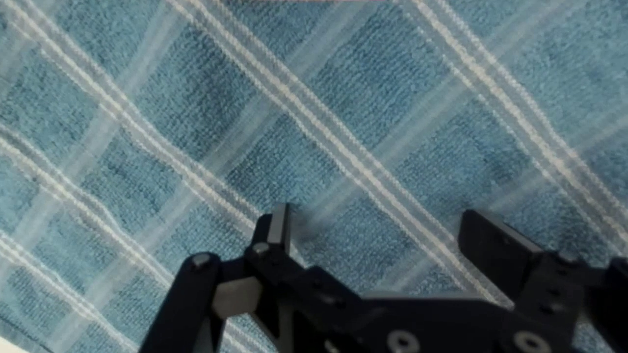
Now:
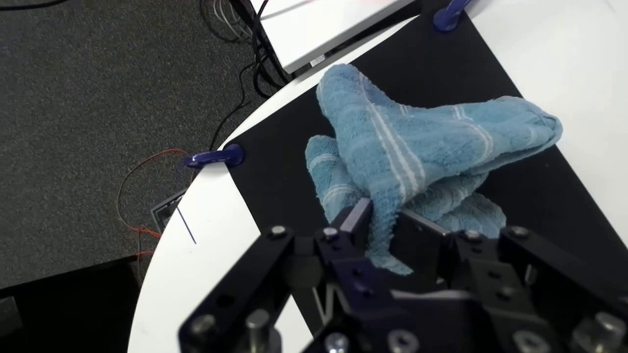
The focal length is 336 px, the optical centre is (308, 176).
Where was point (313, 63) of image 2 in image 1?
out of view
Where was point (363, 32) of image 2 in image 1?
out of view
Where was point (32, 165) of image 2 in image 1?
out of view
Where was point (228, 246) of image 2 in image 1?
out of view
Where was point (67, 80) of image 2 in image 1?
out of view
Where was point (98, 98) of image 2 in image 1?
out of view
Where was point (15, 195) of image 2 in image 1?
out of view
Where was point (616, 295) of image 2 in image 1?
on the gripper
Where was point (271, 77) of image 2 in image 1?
out of view
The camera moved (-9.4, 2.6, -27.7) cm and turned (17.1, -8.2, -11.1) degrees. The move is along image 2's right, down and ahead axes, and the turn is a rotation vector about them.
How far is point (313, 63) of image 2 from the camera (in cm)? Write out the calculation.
In image 1: out of view, so can't triangulate
Depth by eye ≈ 46.4 cm
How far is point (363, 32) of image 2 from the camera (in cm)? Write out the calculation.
In image 1: out of view, so can't triangulate
Depth by eye ≈ 44.7 cm
